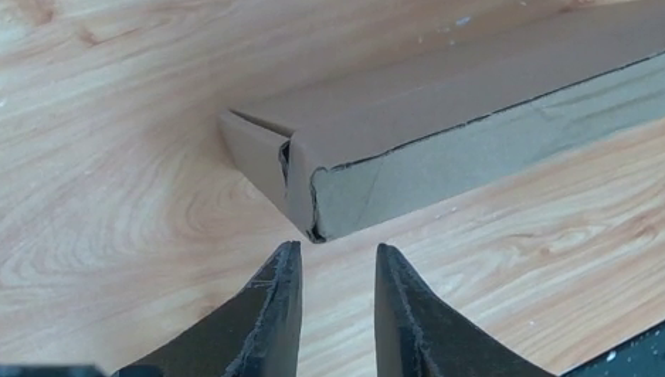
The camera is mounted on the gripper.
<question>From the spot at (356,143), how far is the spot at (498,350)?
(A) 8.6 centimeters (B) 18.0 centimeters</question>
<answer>(A)</answer>
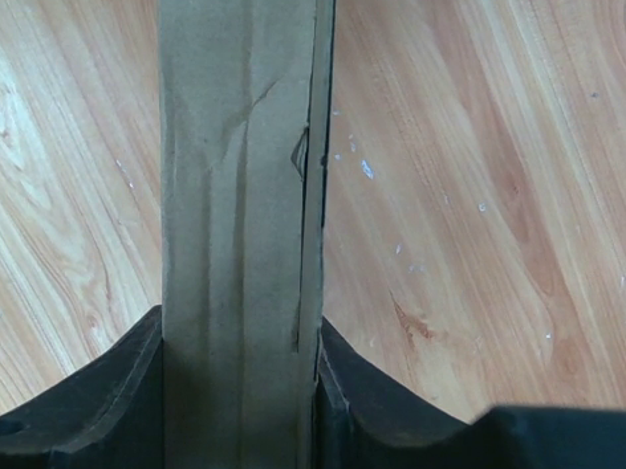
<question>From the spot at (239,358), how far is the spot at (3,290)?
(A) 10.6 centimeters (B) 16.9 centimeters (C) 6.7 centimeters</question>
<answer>(B)</answer>
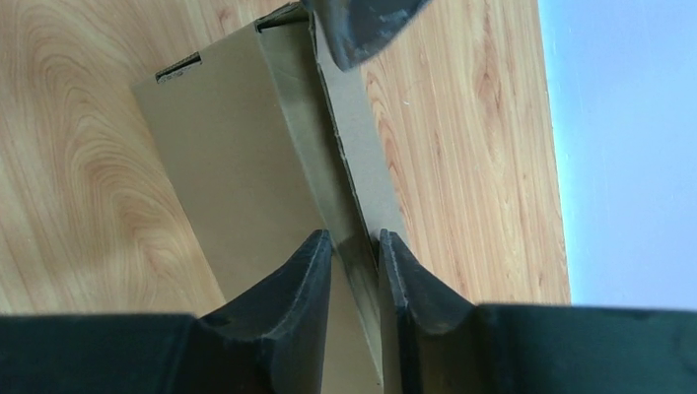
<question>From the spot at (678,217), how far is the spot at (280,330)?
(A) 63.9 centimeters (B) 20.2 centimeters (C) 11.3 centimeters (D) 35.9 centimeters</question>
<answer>(A)</answer>
